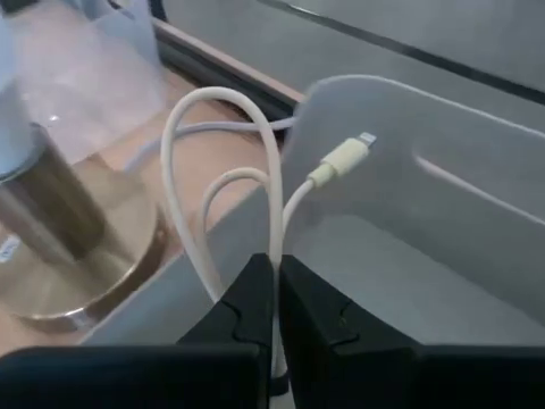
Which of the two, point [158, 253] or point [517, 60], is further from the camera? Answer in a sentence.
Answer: Of the two, point [158, 253] and point [517, 60], the farther is point [517, 60].
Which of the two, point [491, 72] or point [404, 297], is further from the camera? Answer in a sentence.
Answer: Of the two, point [491, 72] and point [404, 297], the farther is point [491, 72].
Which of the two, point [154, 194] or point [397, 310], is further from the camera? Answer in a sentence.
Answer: Of the two, point [154, 194] and point [397, 310], the farther is point [154, 194].
